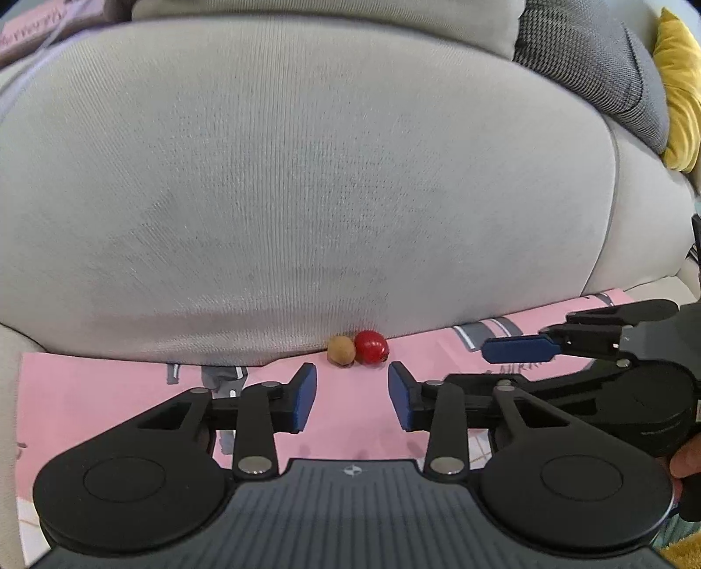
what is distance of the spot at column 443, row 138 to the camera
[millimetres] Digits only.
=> 236
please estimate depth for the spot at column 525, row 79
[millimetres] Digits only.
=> 251
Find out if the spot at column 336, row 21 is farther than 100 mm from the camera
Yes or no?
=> yes
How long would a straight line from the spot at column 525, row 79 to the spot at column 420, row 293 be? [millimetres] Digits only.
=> 258
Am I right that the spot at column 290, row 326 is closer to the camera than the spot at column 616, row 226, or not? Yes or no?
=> yes
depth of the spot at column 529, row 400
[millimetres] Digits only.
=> 83
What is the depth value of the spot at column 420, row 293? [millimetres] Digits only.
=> 301
